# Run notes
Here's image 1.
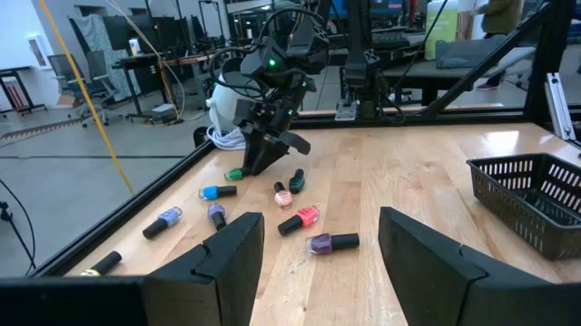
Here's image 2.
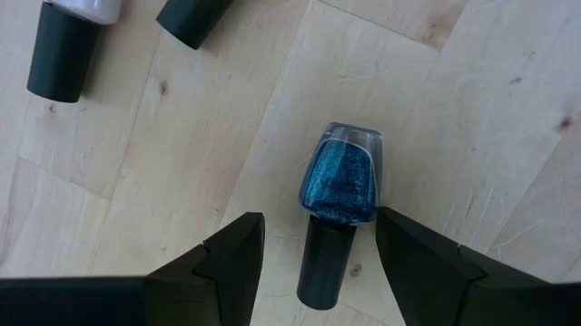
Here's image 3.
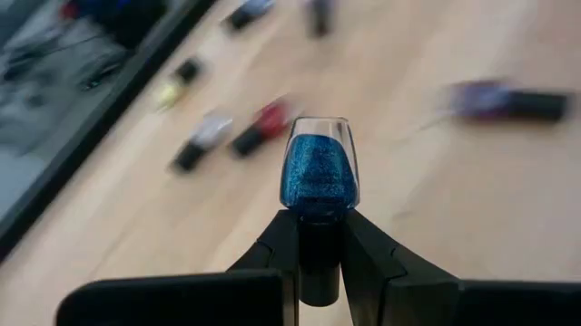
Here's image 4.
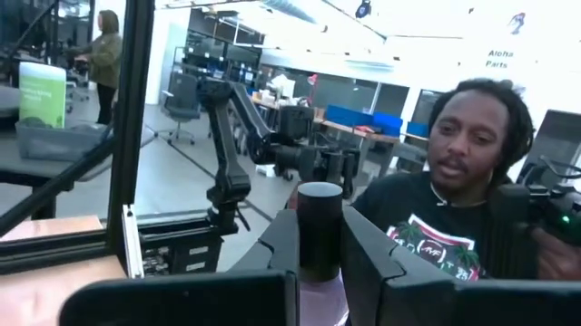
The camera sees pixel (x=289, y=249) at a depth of 7.2 cm.
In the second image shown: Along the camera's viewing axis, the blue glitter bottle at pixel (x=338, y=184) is 8.8 cm out.
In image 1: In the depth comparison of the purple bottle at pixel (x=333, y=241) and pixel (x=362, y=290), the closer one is pixel (x=362, y=290).
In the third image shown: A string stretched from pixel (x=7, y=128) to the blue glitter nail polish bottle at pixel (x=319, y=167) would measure 280.8 cm.
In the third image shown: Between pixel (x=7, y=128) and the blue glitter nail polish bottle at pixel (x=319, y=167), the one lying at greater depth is pixel (x=7, y=128).
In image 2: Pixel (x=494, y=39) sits 9.0 cm from the camera.
